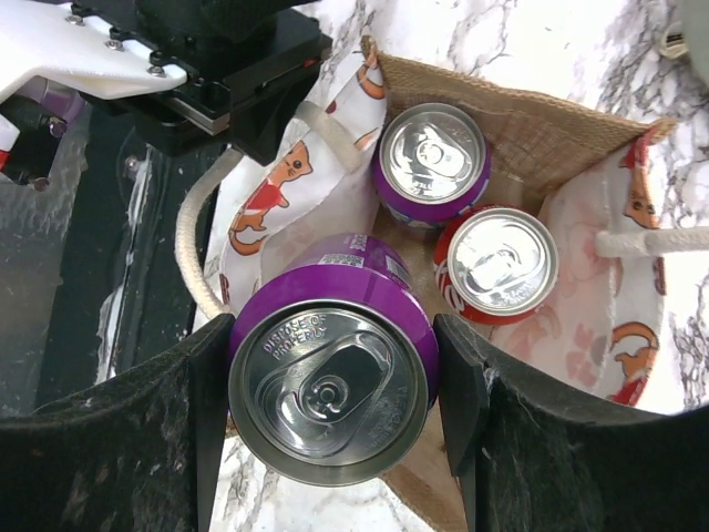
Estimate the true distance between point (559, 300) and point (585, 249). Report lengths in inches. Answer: 1.5
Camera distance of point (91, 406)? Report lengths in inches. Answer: 2.9
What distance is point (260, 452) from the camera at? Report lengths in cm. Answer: 11.7
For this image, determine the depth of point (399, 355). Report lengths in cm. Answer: 11.1
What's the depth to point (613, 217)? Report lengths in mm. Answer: 202
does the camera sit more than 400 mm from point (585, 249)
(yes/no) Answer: no
